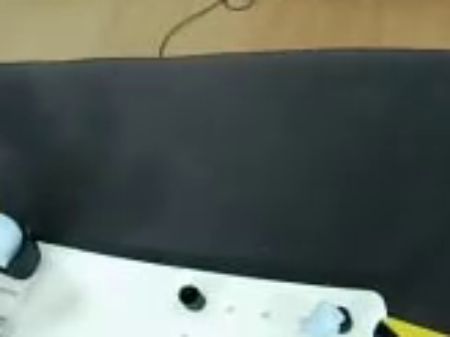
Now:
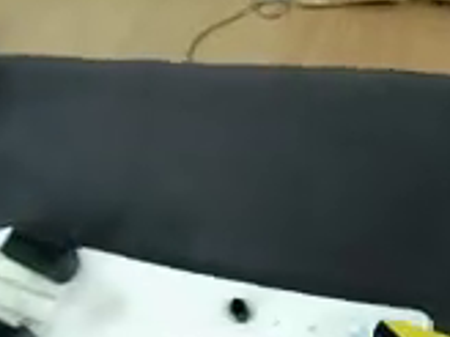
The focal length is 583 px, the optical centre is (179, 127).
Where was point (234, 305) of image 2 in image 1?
[186, 293]
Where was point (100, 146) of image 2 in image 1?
[54, 145]
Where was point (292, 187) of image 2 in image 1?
[240, 171]
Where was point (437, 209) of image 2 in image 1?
[387, 183]
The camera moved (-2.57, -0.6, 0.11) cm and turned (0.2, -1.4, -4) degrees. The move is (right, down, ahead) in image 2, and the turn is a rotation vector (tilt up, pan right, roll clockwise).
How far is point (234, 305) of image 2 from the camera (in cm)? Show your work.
Match in image 1: (186, 293)
Lens distortion: too large to triangulate
Depth by eye ≈ 29.5 cm
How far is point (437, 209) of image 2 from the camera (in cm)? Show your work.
Match in image 1: (387, 183)
Lens distortion: too large to triangulate
Depth by eye ≈ 30.8 cm
